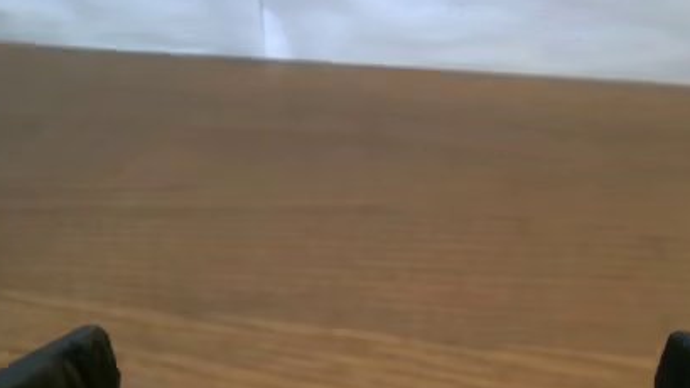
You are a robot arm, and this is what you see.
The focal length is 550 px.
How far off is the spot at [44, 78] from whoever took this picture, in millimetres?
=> The spot at [44, 78] has a depth from the camera of 629 mm.
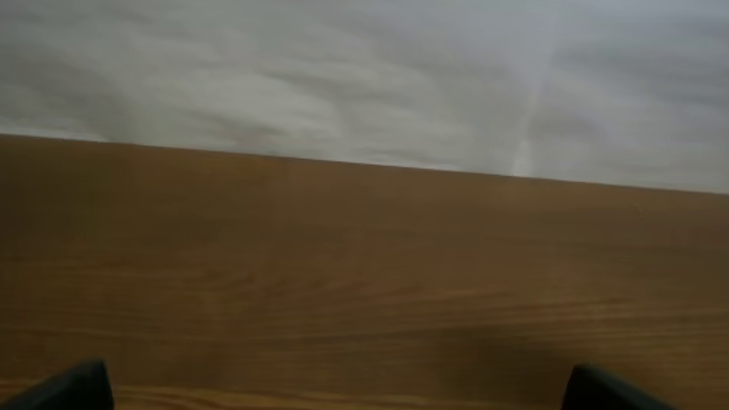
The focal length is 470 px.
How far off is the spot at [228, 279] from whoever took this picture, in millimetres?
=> The spot at [228, 279] has a depth from the camera of 395 mm.
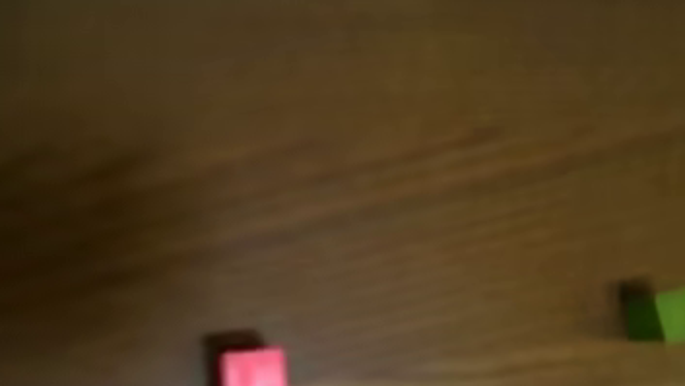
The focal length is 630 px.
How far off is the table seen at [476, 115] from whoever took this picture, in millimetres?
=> The table seen at [476, 115] has a depth from the camera of 365 mm.
